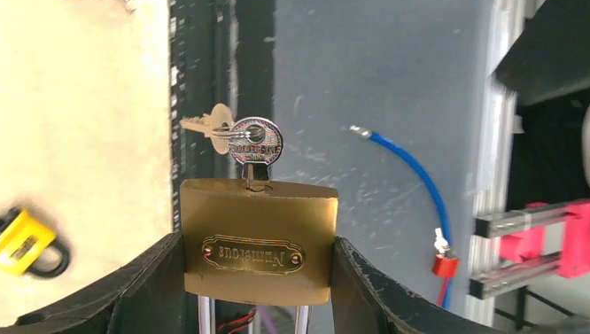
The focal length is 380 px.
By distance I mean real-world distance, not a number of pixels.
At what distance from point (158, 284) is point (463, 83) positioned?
603mm

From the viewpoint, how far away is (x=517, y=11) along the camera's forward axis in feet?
2.157

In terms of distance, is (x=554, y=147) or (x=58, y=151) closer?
(x=58, y=151)

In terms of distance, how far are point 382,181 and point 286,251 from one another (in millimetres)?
411

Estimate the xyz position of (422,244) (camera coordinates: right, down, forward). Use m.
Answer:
(0.194, 0.120, 0.586)

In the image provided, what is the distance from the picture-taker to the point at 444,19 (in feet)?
1.842

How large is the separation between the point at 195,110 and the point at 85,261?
0.581 feet

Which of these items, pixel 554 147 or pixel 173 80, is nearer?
pixel 173 80

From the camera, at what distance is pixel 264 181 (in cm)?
13.7

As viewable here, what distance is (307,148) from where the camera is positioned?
0.455 metres

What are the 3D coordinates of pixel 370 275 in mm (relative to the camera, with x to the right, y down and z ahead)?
(20, 29, 101)

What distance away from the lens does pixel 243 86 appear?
0.402 m

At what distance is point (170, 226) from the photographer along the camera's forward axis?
1.249 feet

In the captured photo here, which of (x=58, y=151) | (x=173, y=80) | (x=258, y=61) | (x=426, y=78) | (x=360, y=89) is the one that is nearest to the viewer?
(x=58, y=151)

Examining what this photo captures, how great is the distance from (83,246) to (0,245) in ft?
0.225

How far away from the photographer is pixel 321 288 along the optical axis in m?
0.139

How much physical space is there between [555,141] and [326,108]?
0.636 meters

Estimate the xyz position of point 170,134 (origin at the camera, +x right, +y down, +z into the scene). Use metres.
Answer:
(-0.123, -0.032, 0.372)

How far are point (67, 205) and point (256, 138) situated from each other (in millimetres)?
274

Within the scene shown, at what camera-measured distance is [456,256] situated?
627mm

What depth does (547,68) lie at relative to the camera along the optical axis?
0.108 meters

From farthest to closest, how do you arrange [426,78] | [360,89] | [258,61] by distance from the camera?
[426,78], [360,89], [258,61]

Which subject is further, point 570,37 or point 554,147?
point 554,147
